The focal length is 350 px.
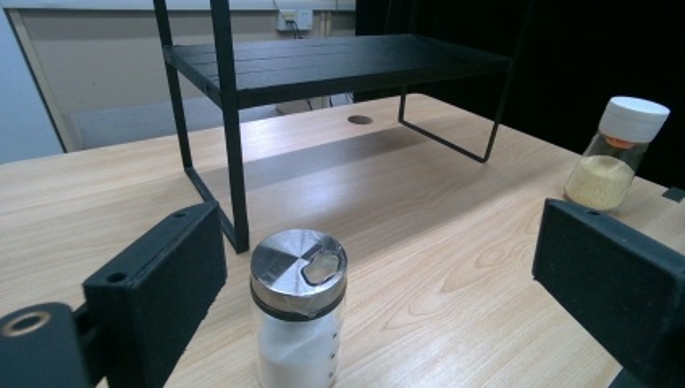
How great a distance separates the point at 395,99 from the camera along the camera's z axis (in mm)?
1103

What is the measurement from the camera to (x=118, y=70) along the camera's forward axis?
1422 mm

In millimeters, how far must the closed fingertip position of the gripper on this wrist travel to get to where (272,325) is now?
154

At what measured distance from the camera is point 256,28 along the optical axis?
1.611 m

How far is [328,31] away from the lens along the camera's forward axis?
1814 mm

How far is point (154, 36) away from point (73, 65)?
0.318 meters

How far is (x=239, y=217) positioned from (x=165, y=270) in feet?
1.102

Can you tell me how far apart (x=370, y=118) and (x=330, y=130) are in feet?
0.472

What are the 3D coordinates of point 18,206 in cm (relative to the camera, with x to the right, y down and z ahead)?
(-44.8, 1.6, 48.1)

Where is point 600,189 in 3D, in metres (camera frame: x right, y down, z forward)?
(0.391, -0.007, 0.528)

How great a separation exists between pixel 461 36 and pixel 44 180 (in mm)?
1315

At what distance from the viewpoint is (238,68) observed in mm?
396

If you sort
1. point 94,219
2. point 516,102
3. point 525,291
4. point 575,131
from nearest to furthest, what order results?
1. point 525,291
2. point 94,219
3. point 575,131
4. point 516,102

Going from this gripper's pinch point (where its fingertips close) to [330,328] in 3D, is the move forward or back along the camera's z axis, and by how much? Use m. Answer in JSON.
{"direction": "forward", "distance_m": 0.130}

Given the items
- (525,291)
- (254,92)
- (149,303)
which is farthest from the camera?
(525,291)

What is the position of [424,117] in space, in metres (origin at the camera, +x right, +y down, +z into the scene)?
(0.220, -0.209, 0.949)

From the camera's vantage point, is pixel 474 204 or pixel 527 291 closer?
pixel 527 291

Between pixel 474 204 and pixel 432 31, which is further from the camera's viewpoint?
pixel 432 31

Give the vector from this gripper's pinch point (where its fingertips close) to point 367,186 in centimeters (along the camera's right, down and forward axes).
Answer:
(3.2, -2.1, 47.8)

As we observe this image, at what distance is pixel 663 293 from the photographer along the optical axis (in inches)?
2.53

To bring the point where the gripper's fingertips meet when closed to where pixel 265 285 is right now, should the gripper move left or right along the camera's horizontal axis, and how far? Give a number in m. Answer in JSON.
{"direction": "left", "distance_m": 0.058}

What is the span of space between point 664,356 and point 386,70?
420 mm

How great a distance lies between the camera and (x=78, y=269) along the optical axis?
15.10 inches

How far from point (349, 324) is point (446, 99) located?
44.61 inches

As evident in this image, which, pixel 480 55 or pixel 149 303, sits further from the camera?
pixel 480 55

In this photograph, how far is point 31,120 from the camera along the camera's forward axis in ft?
4.474

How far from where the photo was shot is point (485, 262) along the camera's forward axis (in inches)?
17.17
